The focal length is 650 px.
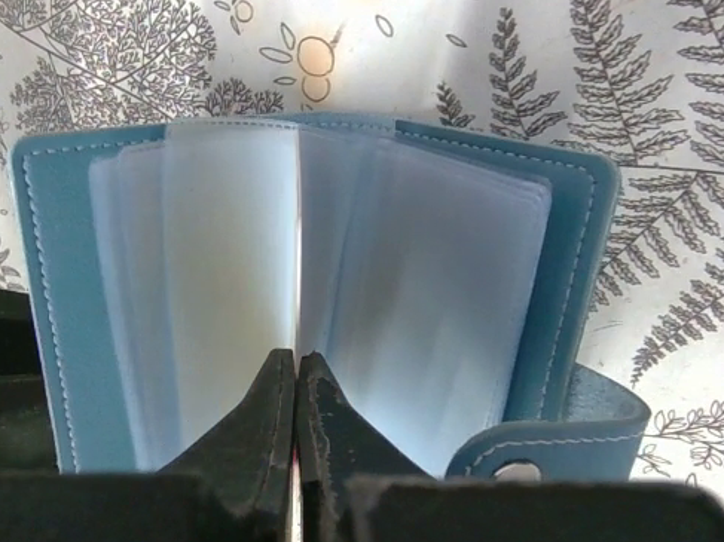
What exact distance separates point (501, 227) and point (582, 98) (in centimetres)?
4.2

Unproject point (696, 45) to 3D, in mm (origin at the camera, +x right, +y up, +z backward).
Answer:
(66, 45, -134)

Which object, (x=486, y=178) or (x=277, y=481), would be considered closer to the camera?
(x=277, y=481)

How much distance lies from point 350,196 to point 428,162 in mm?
23

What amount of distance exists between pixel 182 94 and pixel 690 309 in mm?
146

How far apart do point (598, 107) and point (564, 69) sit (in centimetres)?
1.1

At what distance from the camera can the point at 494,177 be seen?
0.124m

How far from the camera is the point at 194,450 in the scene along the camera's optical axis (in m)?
0.085

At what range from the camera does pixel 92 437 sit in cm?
14.3

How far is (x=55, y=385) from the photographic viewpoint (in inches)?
5.43

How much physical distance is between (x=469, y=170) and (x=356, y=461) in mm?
66

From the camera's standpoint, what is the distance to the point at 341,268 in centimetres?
15.5

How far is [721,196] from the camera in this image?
141mm

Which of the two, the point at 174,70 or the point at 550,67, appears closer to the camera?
the point at 550,67

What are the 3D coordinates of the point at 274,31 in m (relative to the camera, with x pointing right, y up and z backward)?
(-0.024, 0.063, -0.170)

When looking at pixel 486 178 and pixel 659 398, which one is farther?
pixel 659 398

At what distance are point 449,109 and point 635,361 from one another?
2.94 inches

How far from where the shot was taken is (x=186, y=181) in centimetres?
13.5

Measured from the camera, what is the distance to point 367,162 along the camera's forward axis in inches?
5.85

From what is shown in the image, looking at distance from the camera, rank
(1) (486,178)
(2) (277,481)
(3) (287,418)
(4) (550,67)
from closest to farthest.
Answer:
(2) (277,481) → (3) (287,418) → (1) (486,178) → (4) (550,67)

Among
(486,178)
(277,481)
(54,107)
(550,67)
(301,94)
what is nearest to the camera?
(277,481)

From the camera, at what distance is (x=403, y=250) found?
0.144 meters

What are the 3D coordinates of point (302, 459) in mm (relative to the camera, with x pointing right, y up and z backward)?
(-8, -26, -87)
